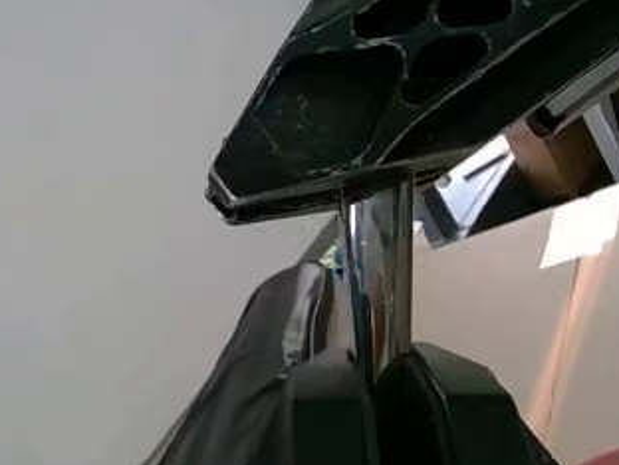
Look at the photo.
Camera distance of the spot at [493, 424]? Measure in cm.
7.3cm
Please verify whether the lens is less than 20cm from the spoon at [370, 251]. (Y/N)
Y
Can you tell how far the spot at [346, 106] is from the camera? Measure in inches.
3.4in
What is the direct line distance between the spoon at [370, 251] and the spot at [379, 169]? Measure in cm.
1.0cm
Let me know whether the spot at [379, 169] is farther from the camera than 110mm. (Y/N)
N
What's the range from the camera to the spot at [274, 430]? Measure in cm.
7.2cm
